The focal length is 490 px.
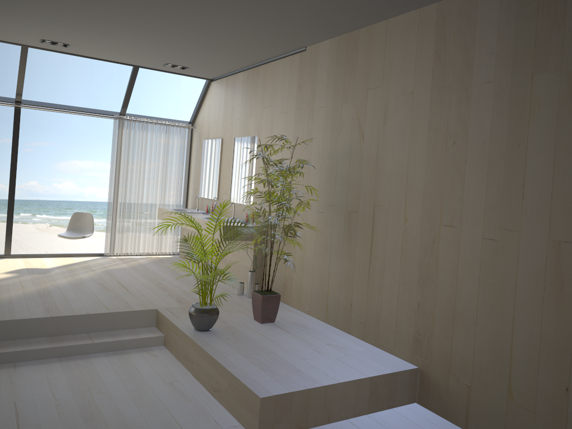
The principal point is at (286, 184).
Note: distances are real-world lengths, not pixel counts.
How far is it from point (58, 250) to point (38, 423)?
48.3 feet

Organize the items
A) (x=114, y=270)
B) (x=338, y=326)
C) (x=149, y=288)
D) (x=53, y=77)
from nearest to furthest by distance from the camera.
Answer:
(x=338, y=326) → (x=149, y=288) → (x=114, y=270) → (x=53, y=77)

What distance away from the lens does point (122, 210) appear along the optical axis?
738 cm

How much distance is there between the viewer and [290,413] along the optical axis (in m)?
3.10

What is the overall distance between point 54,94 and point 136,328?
1375 centimetres

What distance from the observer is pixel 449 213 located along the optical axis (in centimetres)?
354

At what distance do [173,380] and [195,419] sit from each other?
2.10 feet

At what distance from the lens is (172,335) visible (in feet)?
14.2

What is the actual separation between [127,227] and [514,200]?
5.77 meters

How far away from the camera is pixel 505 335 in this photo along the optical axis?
3115 mm

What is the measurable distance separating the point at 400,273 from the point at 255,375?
4.54 ft

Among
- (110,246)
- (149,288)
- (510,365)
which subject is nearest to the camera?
(510,365)

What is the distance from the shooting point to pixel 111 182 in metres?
7.26

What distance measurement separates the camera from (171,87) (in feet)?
57.4

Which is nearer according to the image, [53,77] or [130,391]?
[130,391]

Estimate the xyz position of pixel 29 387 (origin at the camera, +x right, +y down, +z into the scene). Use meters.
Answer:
(-1.80, 1.42, 3.47)

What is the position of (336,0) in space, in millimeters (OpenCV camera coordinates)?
(396, -1443, 3877)

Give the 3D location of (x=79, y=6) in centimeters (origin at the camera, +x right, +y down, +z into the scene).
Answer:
(-187, -161, 447)

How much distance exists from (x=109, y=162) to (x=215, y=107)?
10.9 metres

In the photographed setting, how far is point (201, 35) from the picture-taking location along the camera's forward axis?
512 centimetres

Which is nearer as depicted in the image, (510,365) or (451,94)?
(510,365)

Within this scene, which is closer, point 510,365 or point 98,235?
point 510,365

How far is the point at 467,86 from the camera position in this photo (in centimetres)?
347
